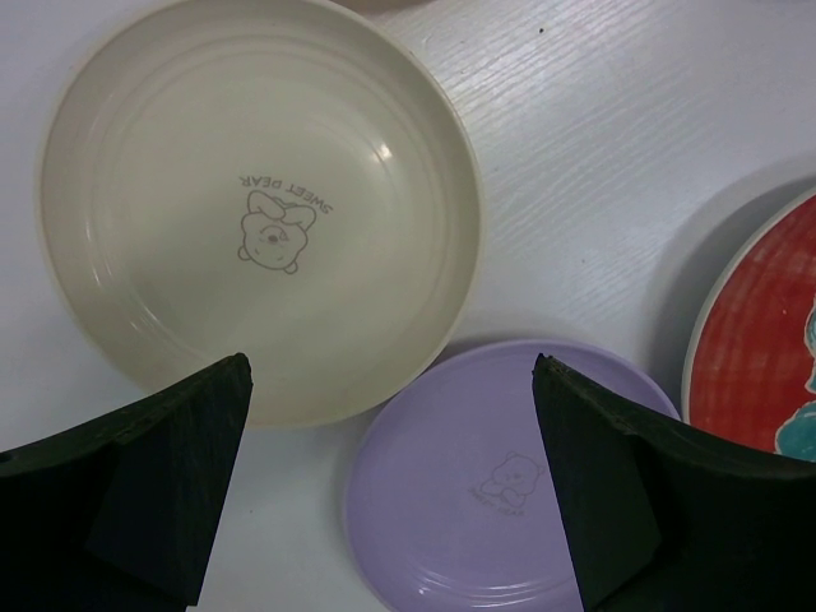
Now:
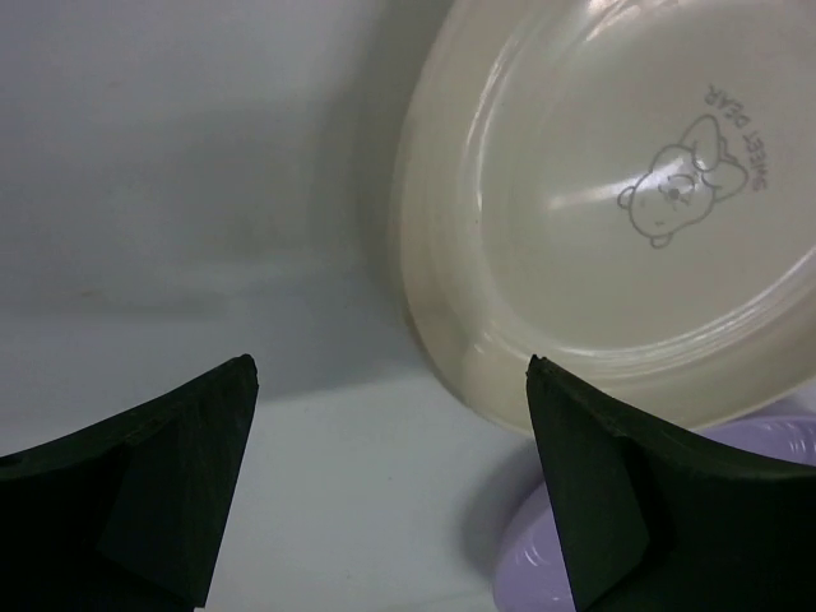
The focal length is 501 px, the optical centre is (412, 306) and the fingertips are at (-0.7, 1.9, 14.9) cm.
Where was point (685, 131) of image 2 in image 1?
[247, 205]
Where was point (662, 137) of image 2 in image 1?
[234, 213]
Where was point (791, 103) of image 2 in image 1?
[299, 162]
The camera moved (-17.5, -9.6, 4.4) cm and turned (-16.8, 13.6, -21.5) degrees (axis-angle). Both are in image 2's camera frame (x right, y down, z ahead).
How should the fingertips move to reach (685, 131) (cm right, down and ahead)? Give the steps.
Same point in image 1: (247, 205)
Lens distortion: small
With the camera's turn undone = (247, 205) rotated by (16.8, -13.6, 21.5) degrees = (164, -80)
Shift in x = 164 − 685 = -521 px
Pixels from centre = 164 − 412 = -248 px
Depth = (focal length × move right − pixels from centre × move ahead) ÷ shift = (501 × (-17.5) − (-248) × 4.4) ÷ (-521) = (-8767.5 − (-1091.2)) ÷ (-521) = -7676.3 ÷ (-521) = 14.7 cm
Right of the camera = (x − centre x) × depth ÷ focal length = (685 − 412) × 14.7 ÷ 501 = 8.0 cm
Down from the camera = (y − centre y) × depth ÷ focal length = (131 − 306) × 14.7 ÷ 501 = -5.1 cm
From the fingertips = (right, down, depth) − fingertips = (8.0, -5.1, 14.7) − (-0.7, 1.9, 14.9) = (8.7, -7.0, -0.2) cm
If I closed now, would that point be between the fingertips? no
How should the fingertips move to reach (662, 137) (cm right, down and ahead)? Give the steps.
Same point in image 1: (234, 213)
Lens distortion: small
With the camera's turn undone = (234, 213) rotated by (16.8, -13.6, 21.5) degrees = (144, -78)
Shift in x = 144 − 662 = -518 px
Pixels from centre = 144 − 412 = -268 px
Depth = (focal length × move right − pixels from centre × move ahead) ÷ shift = (501 × (-17.5) − (-268) × 4.4) ÷ (-518) = (-8767.5 − (-1179.2)) ÷ (-518) = -7588.3 ÷ (-518) = 14.6 cm
Right of the camera = (x − centre x) × depth ÷ focal length = (662 − 412) × 14.6 ÷ 501 = 7.3 cm
Down from the camera = (y − centre y) × depth ÷ focal length = (137 − 306) × 14.6 ÷ 501 = -4.9 cm
From the fingertips = (right, down, depth) − fingertips = (7.3, -4.9, 14.6) − (-0.7, 1.9, 14.9) = (8.0, -6.8, -0.3) cm
If I closed now, would that point be between the fingertips? no
